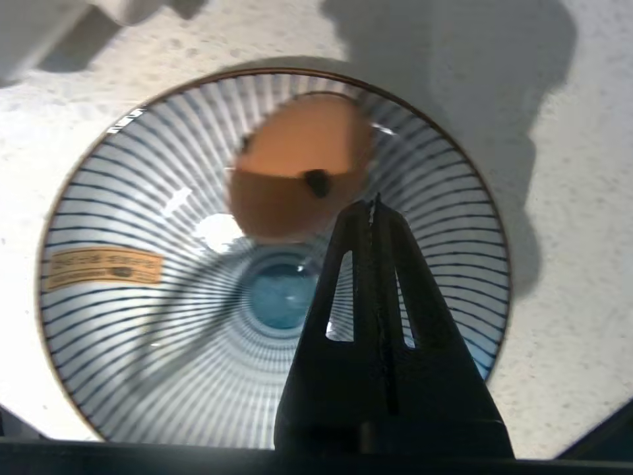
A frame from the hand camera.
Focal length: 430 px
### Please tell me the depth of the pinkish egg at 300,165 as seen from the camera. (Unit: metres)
about 0.16 m

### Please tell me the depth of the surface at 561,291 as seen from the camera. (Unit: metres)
about 0.21 m

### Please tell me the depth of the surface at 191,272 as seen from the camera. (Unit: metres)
about 0.19 m

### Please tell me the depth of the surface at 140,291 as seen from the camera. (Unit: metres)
about 0.18 m

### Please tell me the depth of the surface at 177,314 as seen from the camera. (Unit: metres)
about 0.19 m

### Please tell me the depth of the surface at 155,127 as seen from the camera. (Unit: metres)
about 0.17 m

